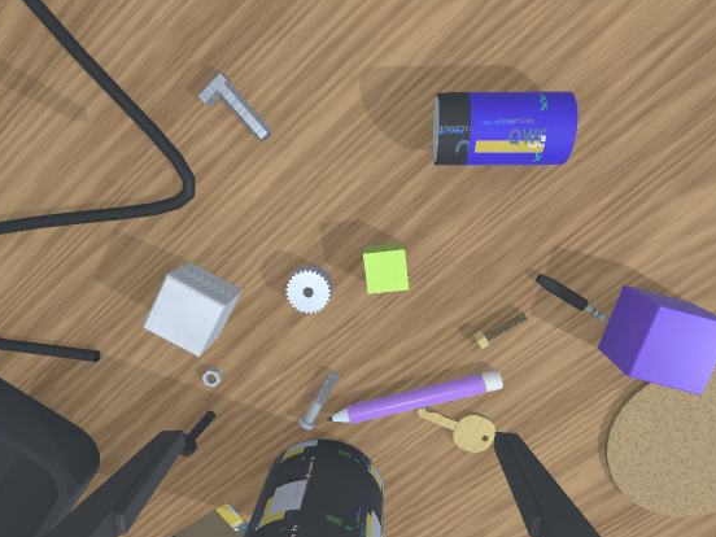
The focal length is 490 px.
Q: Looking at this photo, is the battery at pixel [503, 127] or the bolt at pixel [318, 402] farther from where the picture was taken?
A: the bolt
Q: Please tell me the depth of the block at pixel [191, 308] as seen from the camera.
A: 25.0 cm
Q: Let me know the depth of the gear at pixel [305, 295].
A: 26.6 cm
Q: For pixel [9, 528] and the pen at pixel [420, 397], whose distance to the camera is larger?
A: pixel [9, 528]
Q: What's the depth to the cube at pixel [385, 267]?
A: 25.1 cm
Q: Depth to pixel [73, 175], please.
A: 27.3 cm
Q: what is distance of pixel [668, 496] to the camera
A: 28.8 cm
